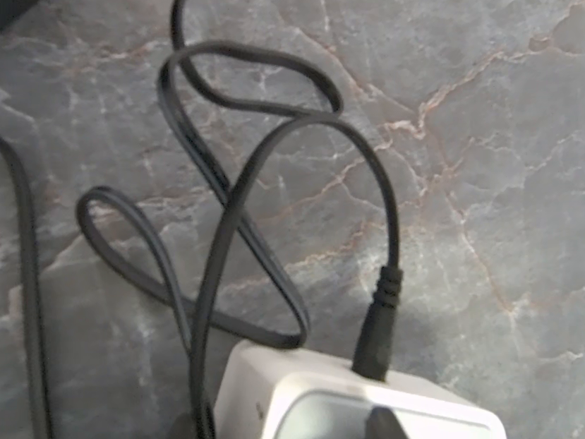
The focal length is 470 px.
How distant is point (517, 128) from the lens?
0.505ft

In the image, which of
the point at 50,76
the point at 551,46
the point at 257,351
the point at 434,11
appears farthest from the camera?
the point at 551,46

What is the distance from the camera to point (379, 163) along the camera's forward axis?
0.419 ft

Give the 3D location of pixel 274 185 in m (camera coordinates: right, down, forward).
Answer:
(-0.004, -0.008, 0.113)

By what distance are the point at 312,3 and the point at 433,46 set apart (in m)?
0.041

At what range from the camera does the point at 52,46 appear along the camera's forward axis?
8.7 cm

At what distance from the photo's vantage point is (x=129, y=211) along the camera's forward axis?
9.7cm

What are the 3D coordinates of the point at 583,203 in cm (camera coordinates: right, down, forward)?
(10.2, -0.6, 17.3)

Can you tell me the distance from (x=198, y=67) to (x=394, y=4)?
0.059m

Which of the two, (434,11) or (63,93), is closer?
(63,93)

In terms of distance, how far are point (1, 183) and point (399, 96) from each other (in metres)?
0.097

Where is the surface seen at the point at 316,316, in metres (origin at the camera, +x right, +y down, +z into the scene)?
(0.006, 0.022, 0.122)

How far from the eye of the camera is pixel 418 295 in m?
0.138

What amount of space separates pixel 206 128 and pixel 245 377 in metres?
0.050

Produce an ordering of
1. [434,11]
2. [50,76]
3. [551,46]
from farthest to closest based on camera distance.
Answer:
[551,46] → [434,11] → [50,76]

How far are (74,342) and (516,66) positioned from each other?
14.5cm

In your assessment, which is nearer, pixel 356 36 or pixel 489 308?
pixel 356 36

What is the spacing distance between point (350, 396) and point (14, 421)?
63mm

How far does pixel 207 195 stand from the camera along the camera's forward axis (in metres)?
0.105

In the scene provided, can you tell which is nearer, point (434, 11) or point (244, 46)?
point (244, 46)

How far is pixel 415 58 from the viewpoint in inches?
5.16

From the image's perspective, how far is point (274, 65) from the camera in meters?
0.110

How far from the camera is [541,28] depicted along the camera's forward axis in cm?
15.7
